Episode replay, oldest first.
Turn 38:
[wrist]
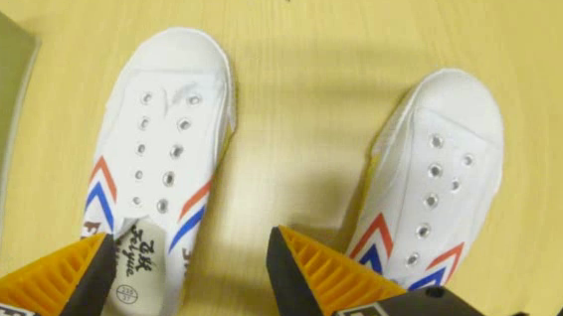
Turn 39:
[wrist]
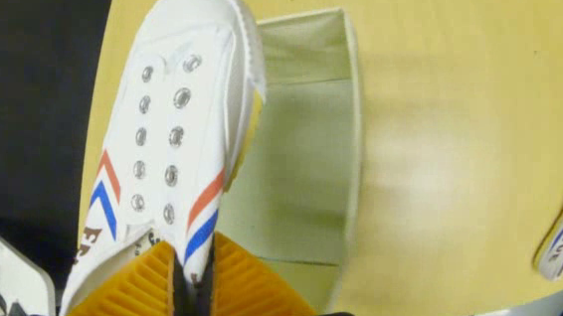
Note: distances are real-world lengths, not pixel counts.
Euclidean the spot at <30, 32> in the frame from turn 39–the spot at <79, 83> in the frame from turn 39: 259 mm
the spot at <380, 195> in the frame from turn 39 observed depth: 368 mm
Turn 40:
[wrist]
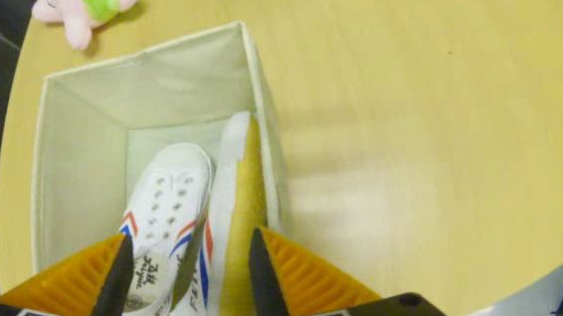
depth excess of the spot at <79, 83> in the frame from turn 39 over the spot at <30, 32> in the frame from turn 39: 222 mm
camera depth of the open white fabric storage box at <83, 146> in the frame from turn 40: 279 mm
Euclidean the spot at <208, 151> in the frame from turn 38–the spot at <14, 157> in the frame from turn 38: 206 mm
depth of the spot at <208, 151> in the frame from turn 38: 175 mm
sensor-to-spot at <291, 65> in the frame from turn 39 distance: 340 mm
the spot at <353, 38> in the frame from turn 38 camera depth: 236 mm
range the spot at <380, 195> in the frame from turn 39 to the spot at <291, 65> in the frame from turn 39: 196 mm
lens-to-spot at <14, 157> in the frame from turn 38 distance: 225 mm
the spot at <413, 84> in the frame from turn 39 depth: 366 mm
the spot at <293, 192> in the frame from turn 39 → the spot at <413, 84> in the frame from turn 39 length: 206 mm
